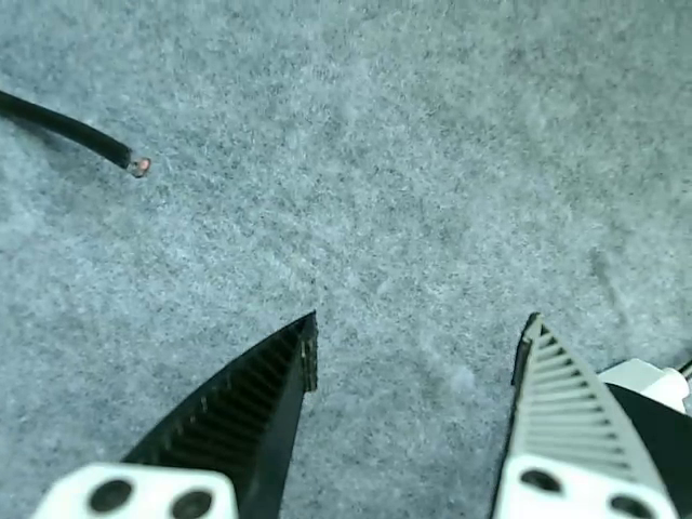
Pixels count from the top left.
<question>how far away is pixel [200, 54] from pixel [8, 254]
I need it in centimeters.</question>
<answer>7.9</answer>
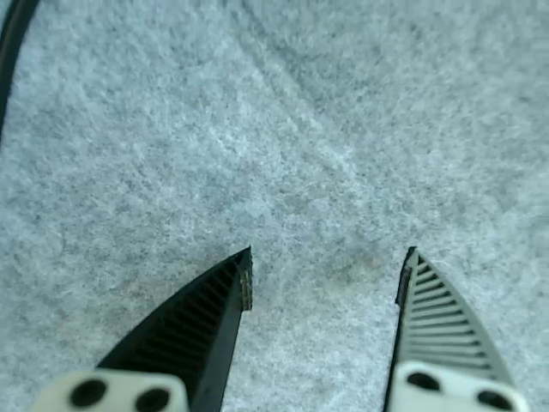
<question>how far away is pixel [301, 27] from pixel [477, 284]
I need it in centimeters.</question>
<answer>10.4</answer>
